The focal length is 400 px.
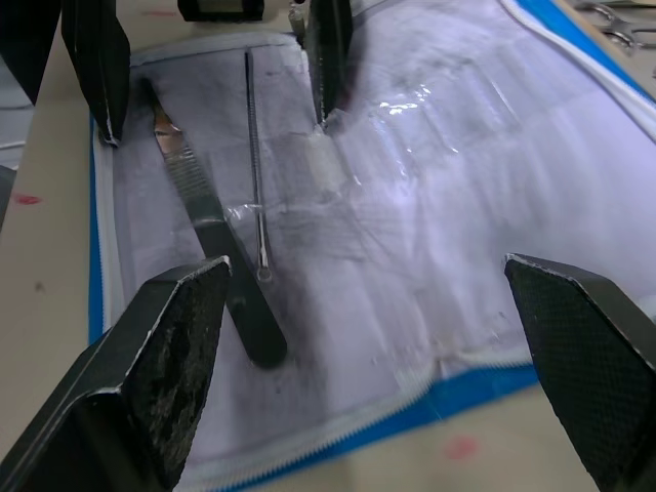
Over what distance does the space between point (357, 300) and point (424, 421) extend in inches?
1.51

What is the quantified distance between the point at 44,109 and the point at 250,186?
0.099 m

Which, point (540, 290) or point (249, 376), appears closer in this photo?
point (540, 290)

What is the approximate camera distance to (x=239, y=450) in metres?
0.102

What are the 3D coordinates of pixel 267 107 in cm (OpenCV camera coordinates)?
(-2.5, -5.4, 16.4)

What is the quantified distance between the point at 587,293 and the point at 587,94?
0.097 metres

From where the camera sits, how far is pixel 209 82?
6.73 inches

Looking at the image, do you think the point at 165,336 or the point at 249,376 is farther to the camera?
the point at 249,376

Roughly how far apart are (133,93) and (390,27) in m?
0.110

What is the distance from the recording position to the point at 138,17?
205 mm

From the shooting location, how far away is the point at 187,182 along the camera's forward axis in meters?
0.143

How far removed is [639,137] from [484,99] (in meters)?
0.049

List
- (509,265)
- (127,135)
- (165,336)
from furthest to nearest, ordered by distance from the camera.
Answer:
(127,135) > (509,265) > (165,336)

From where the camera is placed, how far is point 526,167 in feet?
0.433

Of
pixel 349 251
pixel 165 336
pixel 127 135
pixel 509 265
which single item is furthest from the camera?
pixel 127 135

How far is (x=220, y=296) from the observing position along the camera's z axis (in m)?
0.095

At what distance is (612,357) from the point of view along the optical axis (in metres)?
0.063

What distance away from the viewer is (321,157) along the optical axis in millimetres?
148

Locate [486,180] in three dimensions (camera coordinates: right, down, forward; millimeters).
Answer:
(52, -20, 133)

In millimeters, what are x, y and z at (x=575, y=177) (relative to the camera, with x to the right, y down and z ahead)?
(78, -20, 126)

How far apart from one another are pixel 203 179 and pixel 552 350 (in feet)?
0.389

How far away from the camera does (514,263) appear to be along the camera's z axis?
95 mm
